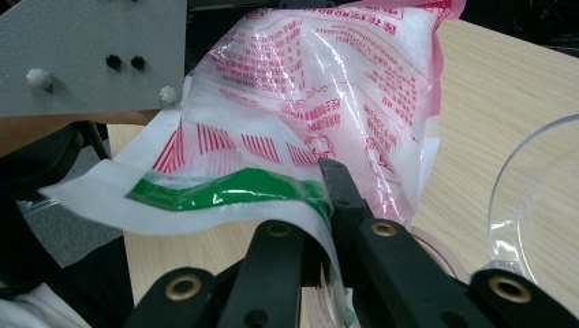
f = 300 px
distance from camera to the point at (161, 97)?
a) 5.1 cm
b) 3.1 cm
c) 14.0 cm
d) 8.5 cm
d)
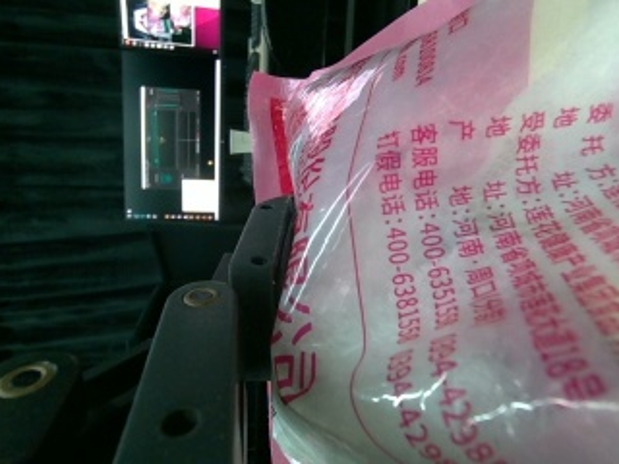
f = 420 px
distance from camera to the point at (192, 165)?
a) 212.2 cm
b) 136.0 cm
a)
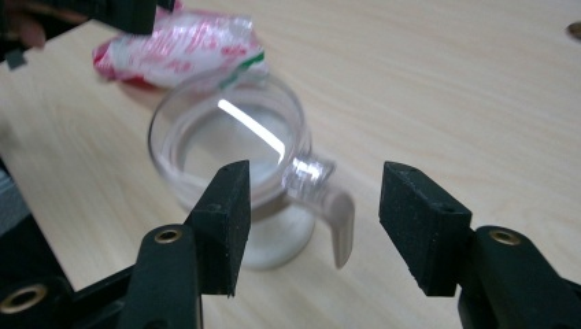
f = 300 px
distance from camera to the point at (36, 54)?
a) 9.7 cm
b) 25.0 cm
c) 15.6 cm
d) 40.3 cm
d)
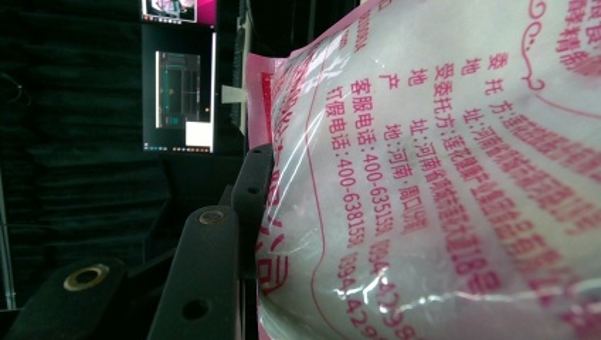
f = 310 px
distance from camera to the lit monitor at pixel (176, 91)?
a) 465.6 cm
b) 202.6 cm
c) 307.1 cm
b)
